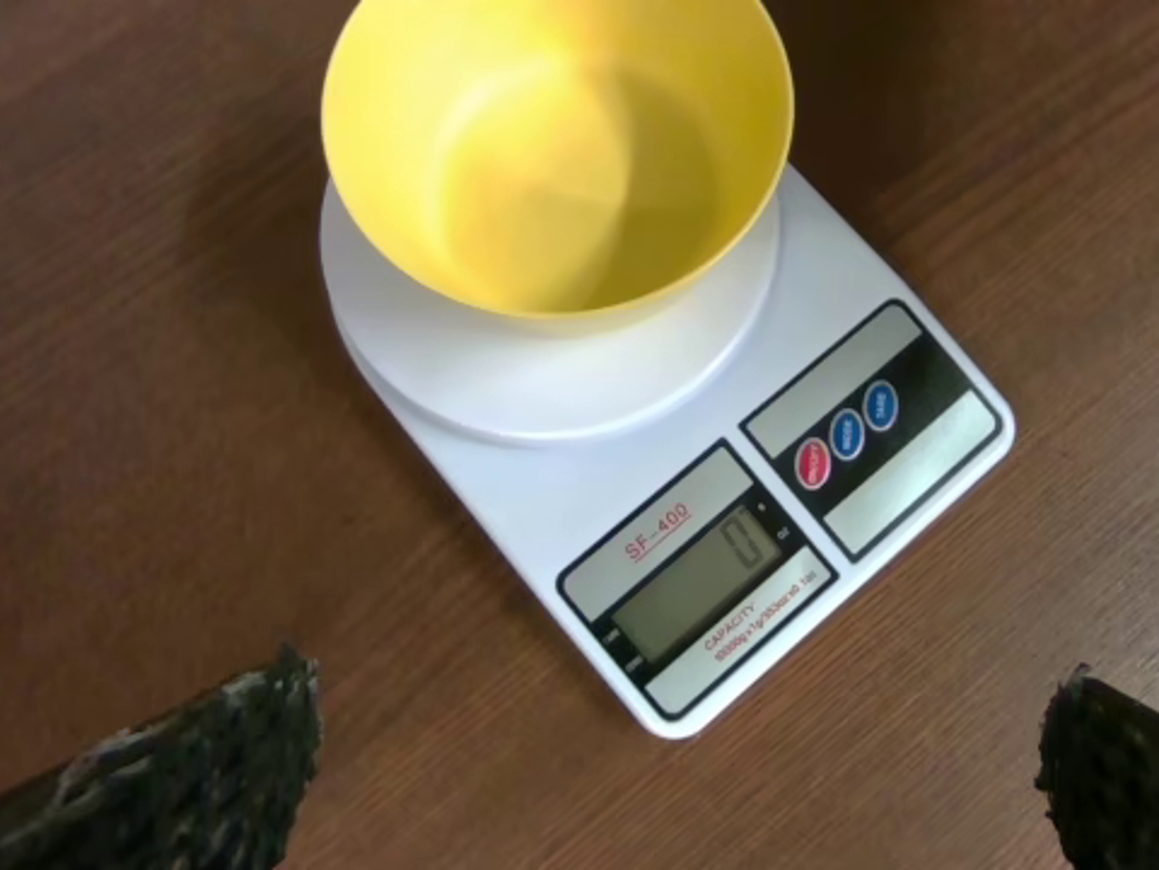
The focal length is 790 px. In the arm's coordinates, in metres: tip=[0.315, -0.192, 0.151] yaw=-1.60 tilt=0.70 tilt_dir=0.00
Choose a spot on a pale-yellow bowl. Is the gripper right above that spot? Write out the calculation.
Pale-yellow bowl: at (554, 146)
Where the gripper would land: (700, 668)
Gap right in the picture ≈ -0.047 m
Gap up in the picture ≈ 0.156 m
Picture right, in the arm's axes = (cos(yaw), sin(yaw)) = (cos(-1.60), sin(-1.60)) = (-0.029, -1.000)
Picture up, in the arm's axes = (-sin(yaw), cos(yaw)) = (1.000, -0.029)
Move = gap right × picture right + gap up × picture up = -0.047 × (-0.029, -1.000) + 0.156 × (1.000, -0.029) = (0.157, 0.042) m
Goal = tip + move = (0.315, -0.192) + (0.157, 0.042) = (0.472, -0.150) m
Distance to move = √(0.157² + 0.042²) = 0.163 m
Lined up (within 0.02 m)? 0.163 ≥ 0.02, so no
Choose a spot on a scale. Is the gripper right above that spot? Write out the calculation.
Scale: at (860, 544)
Where the gripper would land: (700, 668)
Gap right in the picture ≈ 0.049 m
Gap up in the picture ≈ 0.036 m
Picture right, in the arm's axes = (cos(yaw), sin(yaw)) = (cos(-1.60), sin(-1.60)) = (-0.029, -1.000)
Picture up, in the arm's axes = (-sin(yaw), cos(yaw)) = (1.000, -0.029)
Move = gap right × picture right + gap up × picture up = 0.049 × (-0.029, -1.000) + 0.036 × (1.000, -0.029) = (0.035, -0.050) m
Goal = tip + move = (0.315, -0.192) + (0.035, -0.050) = (0.350, -0.242) m
Distance to move = √(0.035² + (-0.050)²) = 0.061 m
Lined up (within 0.02 m)? 0.061 ≥ 0.02, so no
